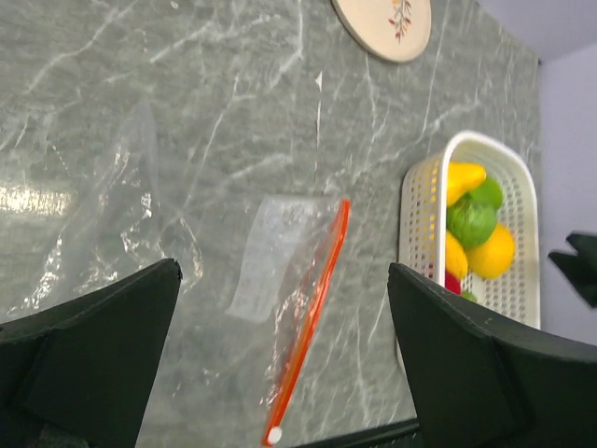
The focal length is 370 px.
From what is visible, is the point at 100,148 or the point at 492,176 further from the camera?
the point at 492,176

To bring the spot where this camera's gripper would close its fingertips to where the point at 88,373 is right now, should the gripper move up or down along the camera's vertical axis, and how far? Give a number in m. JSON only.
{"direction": "down", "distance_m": 0.017}

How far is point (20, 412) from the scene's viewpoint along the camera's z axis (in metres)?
0.067

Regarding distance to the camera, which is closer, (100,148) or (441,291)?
(441,291)

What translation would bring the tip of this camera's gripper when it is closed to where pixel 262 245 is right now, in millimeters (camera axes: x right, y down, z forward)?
(-30, 2, 233)

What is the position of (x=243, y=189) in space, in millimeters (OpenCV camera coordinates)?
(-54, -37, 375)

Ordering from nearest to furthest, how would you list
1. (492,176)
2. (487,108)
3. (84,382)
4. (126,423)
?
(84,382)
(126,423)
(492,176)
(487,108)

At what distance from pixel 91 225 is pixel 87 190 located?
0.093ft

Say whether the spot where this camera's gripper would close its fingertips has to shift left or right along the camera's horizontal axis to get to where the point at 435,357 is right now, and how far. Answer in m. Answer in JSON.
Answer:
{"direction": "right", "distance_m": 0.043}

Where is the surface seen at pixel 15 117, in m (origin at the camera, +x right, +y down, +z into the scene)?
(-0.212, -0.082, 0.272)

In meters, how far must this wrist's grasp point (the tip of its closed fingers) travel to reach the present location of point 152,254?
0.210

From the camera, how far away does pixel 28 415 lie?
69 millimetres

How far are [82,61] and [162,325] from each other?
27.4 cm

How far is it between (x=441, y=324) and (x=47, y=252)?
29.3 cm

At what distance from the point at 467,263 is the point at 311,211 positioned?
0.288 metres

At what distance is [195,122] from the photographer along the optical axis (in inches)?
13.82

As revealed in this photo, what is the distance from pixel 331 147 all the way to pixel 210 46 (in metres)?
0.174

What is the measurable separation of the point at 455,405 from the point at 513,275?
1.846ft

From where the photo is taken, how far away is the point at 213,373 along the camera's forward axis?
0.343 m

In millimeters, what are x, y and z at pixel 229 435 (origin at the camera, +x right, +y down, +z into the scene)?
(-65, 201, 348)

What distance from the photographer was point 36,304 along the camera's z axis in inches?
10.67

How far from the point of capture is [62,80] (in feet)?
0.955

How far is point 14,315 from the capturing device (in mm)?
263

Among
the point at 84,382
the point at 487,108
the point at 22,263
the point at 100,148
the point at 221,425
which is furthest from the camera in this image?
the point at 487,108

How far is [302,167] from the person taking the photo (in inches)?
16.51

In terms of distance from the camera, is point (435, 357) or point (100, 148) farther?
point (100, 148)

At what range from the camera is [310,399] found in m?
0.402
